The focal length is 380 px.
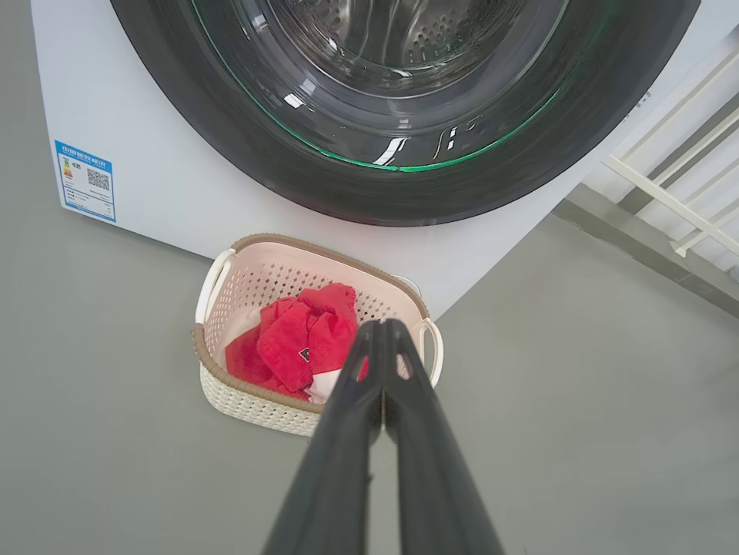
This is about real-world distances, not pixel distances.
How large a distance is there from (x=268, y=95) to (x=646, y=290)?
5.108 feet

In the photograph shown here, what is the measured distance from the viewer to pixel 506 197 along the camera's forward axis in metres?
0.420

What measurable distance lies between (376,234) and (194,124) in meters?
0.254

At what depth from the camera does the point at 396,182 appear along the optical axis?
426 millimetres

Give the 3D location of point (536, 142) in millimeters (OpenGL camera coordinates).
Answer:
(168, 136, -380)

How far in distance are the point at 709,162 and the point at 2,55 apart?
84.12 inches

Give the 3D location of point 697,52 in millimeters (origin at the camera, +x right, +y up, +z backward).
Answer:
(317, 219, -350)

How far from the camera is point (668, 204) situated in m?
1.514

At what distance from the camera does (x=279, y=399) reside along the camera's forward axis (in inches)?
14.90

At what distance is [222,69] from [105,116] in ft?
0.580

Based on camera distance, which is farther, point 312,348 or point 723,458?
point 723,458

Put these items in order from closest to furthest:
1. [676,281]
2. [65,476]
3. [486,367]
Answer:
[65,476], [486,367], [676,281]

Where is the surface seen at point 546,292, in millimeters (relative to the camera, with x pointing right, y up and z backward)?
(500, -44, -1044)

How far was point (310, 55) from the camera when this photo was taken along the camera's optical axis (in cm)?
42.0

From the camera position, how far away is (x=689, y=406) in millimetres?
1017

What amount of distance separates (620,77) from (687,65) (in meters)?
0.100

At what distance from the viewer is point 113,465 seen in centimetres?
40.6

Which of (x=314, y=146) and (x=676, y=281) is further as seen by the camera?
(x=676, y=281)

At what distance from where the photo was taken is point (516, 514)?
1.891ft

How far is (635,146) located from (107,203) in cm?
165.1

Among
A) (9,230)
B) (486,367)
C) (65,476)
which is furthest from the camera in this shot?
(486,367)

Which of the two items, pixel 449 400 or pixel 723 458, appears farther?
pixel 723 458

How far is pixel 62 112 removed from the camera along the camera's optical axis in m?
0.439
